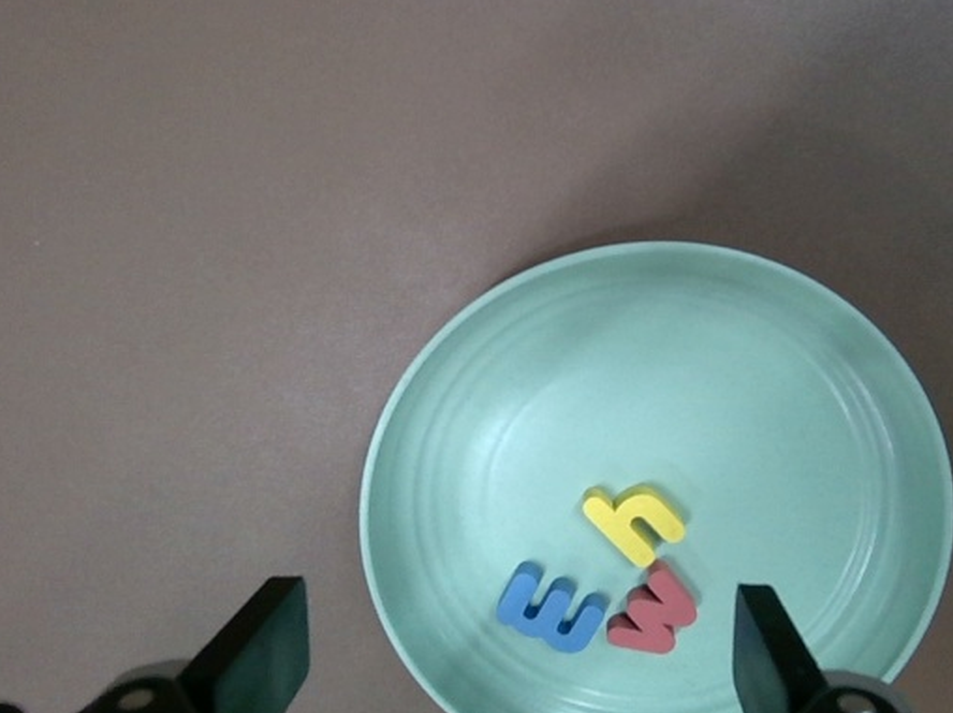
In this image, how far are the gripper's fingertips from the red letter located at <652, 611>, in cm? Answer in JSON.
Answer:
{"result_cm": 11.8}
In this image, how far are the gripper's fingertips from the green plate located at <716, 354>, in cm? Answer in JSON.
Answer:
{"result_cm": 12.2}
